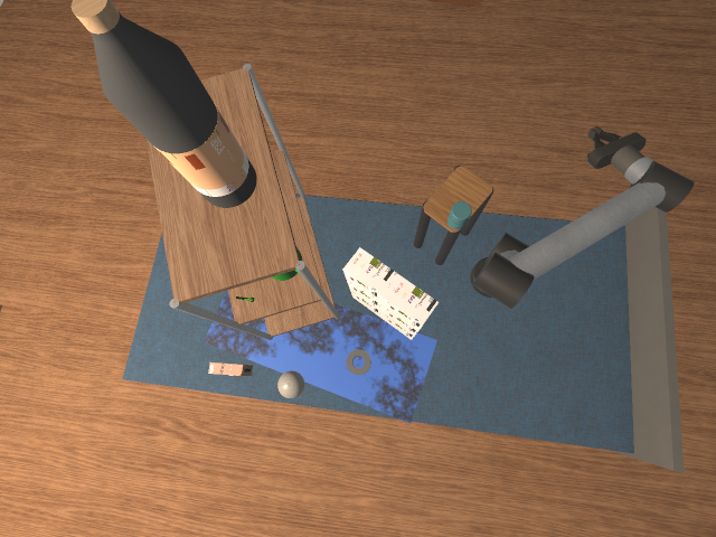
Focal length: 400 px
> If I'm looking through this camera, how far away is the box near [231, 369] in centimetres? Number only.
98.7
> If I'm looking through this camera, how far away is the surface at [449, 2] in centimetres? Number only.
214.9
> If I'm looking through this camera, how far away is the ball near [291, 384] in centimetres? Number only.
98.1
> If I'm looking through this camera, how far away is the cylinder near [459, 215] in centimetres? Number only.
80.4
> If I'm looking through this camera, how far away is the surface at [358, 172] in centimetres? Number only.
193.0
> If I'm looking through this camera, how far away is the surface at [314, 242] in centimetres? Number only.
112.9
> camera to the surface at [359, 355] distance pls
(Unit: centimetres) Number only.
103.6
